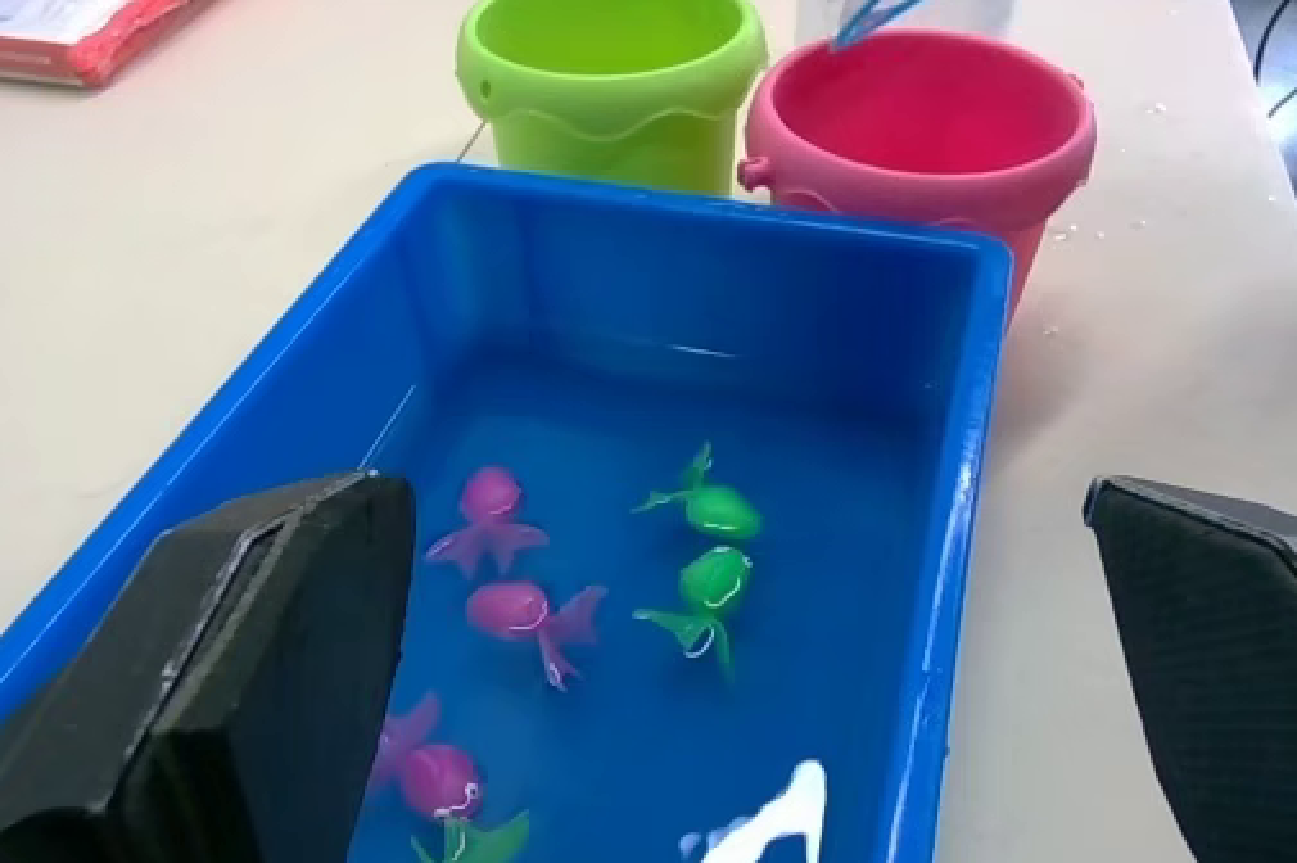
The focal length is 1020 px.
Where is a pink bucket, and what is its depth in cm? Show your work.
Location: (913, 124)
Opposite edges: (770, 74), (1067, 195)
Size in the image = √((1067 - 770)² + (195 - 74)²) = 321 px
True size ≈ 10.6 cm
Depth = focal length × true size / size in the image = 1020 × 10.6 / 321 = 33.7 cm
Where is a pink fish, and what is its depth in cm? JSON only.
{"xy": [507, 610], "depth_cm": 28.6}
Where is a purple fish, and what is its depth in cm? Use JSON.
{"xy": [440, 784], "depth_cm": 24.9}
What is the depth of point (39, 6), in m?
0.59
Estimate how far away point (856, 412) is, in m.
0.33
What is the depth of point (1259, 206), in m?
0.46
